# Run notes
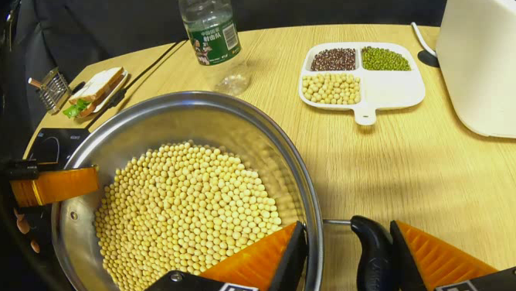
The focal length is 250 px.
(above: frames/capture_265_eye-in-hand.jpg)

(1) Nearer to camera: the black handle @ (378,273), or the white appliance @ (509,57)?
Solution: black handle
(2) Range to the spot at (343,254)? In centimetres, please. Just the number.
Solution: 18.6
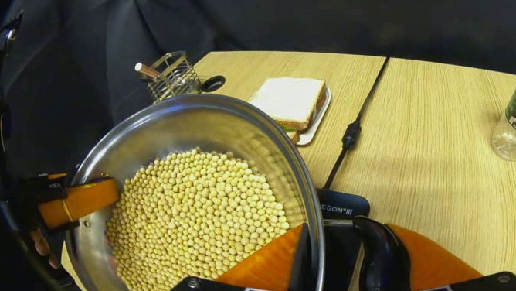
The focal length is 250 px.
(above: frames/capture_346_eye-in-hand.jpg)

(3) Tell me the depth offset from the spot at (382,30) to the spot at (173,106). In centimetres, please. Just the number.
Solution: -22.5
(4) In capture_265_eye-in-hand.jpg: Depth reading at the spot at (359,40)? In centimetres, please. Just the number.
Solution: 39.2
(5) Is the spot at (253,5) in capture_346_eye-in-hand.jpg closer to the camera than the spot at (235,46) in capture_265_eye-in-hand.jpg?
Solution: No
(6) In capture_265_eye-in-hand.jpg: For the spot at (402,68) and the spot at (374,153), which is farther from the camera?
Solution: spot at (402,68)
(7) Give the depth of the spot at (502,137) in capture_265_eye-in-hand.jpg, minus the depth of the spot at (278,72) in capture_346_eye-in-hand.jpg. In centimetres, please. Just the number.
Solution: -33.2
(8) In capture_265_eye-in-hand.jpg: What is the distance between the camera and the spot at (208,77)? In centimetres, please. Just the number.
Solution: 34.4
